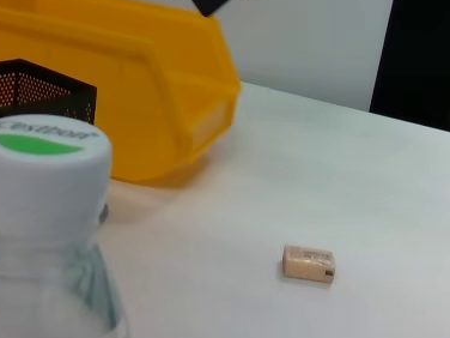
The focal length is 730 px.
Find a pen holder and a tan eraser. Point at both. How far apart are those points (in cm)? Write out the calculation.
Pen holder: at (11, 86), depth ~ 46.7 cm
Tan eraser: at (300, 263), depth ~ 46.5 cm
Difference across the image ~ 21.6 cm
Depth difference = 46.7 - 46.5 = 0.2 cm
Total distance = sqrt(difference across the image**2 + depth difference**2) = sqrt(21.6**2 + 0.2**2) = 21.6 cm
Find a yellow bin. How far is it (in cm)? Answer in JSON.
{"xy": [157, 62], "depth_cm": 51.5}
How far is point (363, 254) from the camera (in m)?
0.512
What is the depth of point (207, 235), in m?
0.504
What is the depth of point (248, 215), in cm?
54.3
